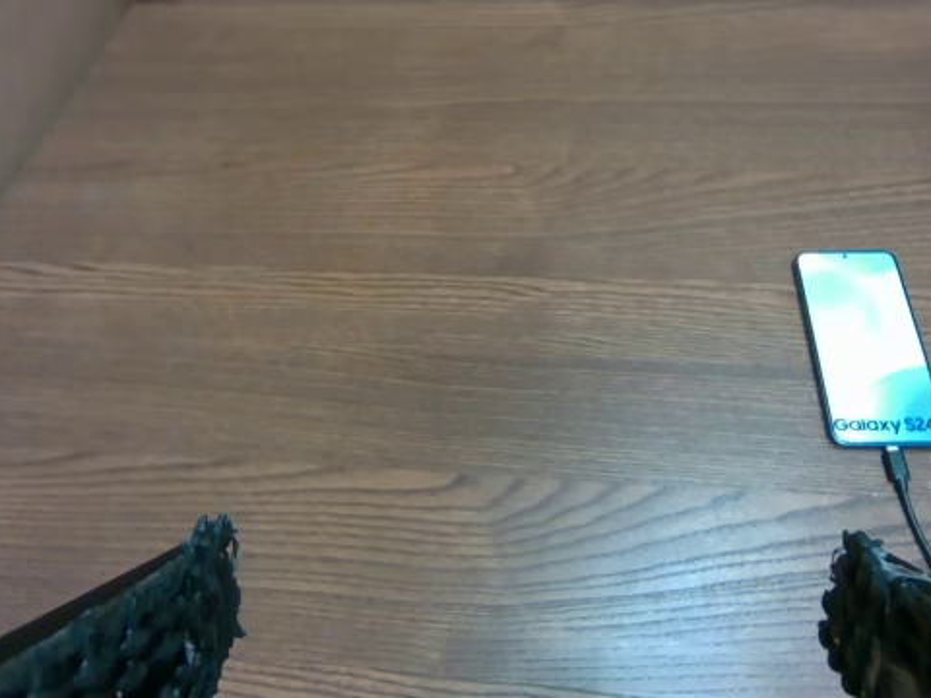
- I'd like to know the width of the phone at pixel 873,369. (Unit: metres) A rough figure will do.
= 0.08
